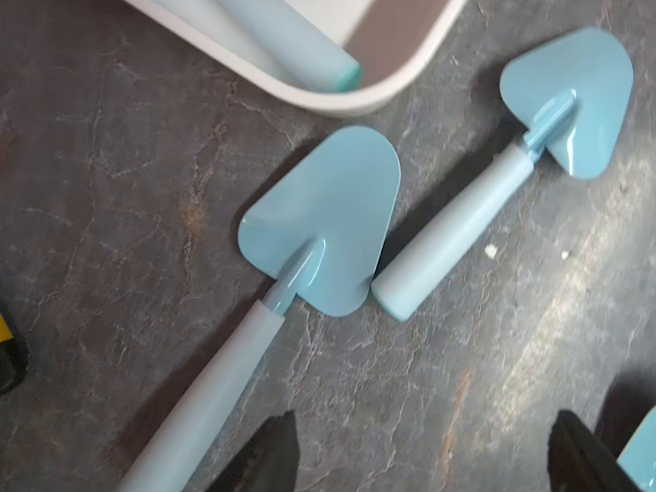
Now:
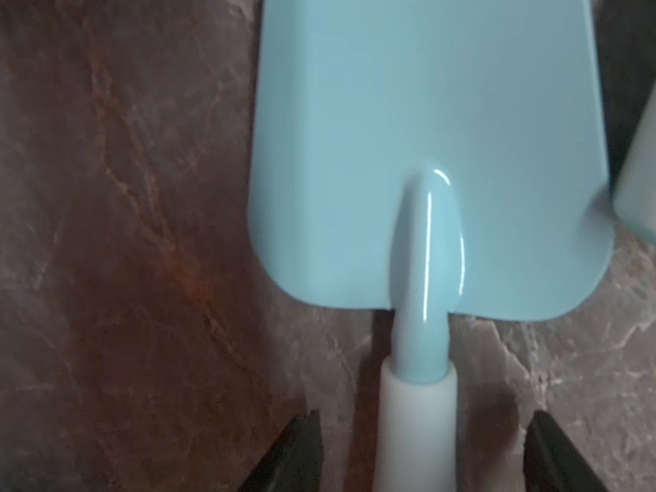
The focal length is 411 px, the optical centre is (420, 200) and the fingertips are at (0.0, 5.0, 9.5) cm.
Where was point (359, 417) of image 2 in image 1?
[223, 326]
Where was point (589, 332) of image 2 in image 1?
[343, 336]
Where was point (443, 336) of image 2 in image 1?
[289, 301]
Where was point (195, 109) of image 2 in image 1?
[249, 162]
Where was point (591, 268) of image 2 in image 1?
[355, 305]
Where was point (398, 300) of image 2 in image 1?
[281, 276]
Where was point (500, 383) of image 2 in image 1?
[297, 342]
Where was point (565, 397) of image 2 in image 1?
[318, 363]
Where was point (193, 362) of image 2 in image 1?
[162, 255]
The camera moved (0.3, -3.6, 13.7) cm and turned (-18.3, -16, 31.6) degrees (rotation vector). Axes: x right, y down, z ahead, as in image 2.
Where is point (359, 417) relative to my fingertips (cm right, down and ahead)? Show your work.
Match in image 1: (223, 326)
Lens distortion: small
Without the rotation = (223, 326) rotated by (18.3, 16, -31.6) degrees = (402, 236)
Disparity in y = 236 - 417 = -181 px
Pixels from centre = 236 - 200 = 36 px
Depth = (focal length * move down - pixels from centre * move ahead) / disparity = (411 * (-3.6) - 36 * 13.7) / (-181) = (-1479.6 - 493.2) / (-181) = -1972.8 / (-181) = 10.9 cm
Right of the camera: about -1.6 cm
Down from the camera: about 5.4 cm
From the fingertips = (right, down, depth) - fingertips = (-1.6, 5.4, 10.9) - (0.0, 5.0, 9.5) = (-1.6, 0.4, 1.4) cm
Would the fingertips close on that exact spot? maybe
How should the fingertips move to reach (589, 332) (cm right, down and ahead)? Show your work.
Match in image 1: (343, 336)
Lens distortion: small
Without the rotation = (343, 336) rotated by (18.3, 16, -31.6) degrees = (499, 194)
Disparity in y = 194 - 332 = -138 px
Pixels from centre = 194 - 200 = -6 px
Depth = (focal length * move down - pixels from centre * move ahead) / disparity = (411 * (-3.6) - (-6) * 13.7) / (-138) = (-1479.6 - (-82.2)) / (-138) = -1397.4 / (-138) = 10.1 cm
Right of the camera: about 4.2 cm
Down from the camera: about 3.0 cm
From the fingertips = (right, down, depth) - fingertips = (4.2, 3.0, 10.1) - (0.0, 5.0, 9.5) = (4.2, -2.0, 0.6) cm
Would the fingertips close on that exact spot? maybe
